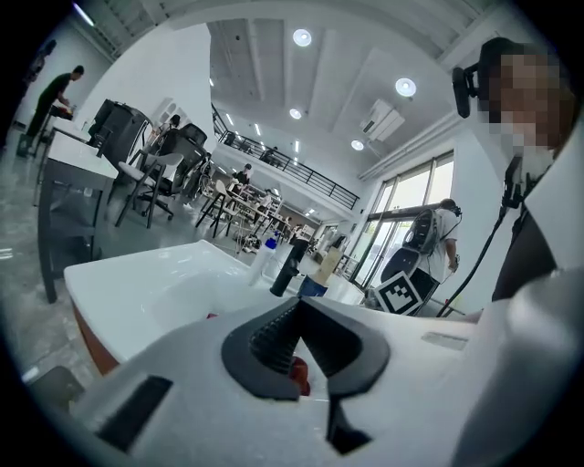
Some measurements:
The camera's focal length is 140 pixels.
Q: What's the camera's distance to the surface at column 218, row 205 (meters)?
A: 1.857
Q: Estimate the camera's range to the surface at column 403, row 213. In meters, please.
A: 3.314
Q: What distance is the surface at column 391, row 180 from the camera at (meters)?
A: 4.841
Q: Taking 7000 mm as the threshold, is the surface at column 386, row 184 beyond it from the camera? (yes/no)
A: No.
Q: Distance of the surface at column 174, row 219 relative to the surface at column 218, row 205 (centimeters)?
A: 65.4
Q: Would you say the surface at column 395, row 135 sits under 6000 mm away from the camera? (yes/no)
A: Yes.
